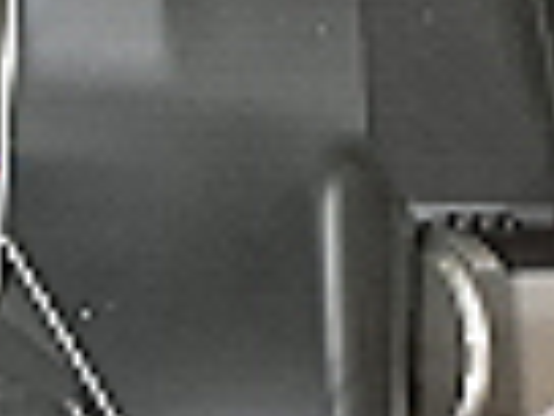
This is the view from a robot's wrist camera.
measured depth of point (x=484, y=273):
41.4 cm.
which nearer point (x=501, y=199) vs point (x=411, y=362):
Point (x=411, y=362).
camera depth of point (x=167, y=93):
43.3 cm.
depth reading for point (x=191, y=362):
42.4 cm.
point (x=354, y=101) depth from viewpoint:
48.1 cm.
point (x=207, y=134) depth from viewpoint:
44.0 cm.
